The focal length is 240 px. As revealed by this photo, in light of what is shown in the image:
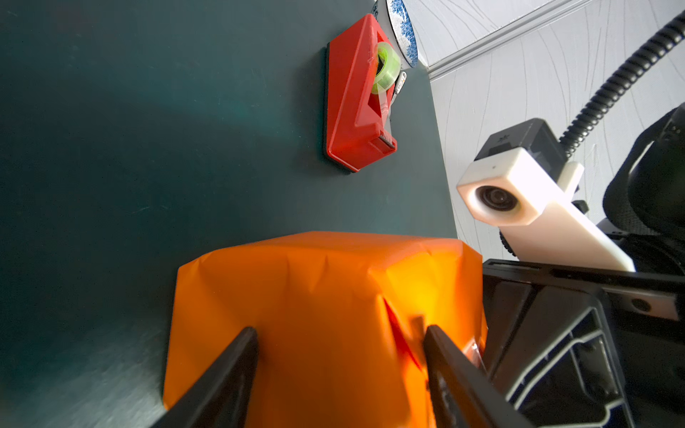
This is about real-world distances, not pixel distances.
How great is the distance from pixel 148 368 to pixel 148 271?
0.048 m

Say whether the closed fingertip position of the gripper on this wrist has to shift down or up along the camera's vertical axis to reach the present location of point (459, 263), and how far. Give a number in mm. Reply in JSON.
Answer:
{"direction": "up", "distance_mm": 23}

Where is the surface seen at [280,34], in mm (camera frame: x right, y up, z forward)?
(-61, 168, 251)

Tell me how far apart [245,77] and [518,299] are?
253 mm

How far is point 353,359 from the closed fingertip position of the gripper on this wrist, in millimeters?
18

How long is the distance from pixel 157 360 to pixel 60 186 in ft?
0.315

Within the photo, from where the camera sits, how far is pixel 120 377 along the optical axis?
0.120 meters

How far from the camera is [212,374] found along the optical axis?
0.226 ft

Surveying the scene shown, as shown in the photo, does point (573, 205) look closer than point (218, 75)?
Yes

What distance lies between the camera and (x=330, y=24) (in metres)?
0.331

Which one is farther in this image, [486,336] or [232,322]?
[486,336]

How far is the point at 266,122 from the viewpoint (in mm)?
218

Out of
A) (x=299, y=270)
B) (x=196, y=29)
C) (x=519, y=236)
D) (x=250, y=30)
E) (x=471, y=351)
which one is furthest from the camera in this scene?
(x=250, y=30)

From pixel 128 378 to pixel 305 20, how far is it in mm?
341

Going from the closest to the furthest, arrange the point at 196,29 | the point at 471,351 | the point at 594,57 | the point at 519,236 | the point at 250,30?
1. the point at 471,351
2. the point at 519,236
3. the point at 196,29
4. the point at 250,30
5. the point at 594,57

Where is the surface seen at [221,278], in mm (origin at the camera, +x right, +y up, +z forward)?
(-58, -34, 119)

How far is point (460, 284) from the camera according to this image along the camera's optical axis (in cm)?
11.9

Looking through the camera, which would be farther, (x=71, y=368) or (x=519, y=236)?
(x=519, y=236)

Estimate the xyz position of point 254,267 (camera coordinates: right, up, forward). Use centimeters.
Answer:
(-3.8, -2.6, 10.6)

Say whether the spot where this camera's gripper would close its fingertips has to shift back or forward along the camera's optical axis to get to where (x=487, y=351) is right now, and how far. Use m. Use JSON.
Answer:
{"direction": "forward", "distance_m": 0.036}

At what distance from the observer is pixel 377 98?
26.8 centimetres

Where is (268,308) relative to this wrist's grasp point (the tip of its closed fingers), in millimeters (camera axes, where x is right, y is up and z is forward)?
(-28, 12, 4)

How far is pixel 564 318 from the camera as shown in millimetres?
119

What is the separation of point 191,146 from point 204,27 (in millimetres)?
94

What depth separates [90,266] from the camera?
0.118 meters

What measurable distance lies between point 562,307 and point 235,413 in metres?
0.157

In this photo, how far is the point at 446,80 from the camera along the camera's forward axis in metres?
0.725
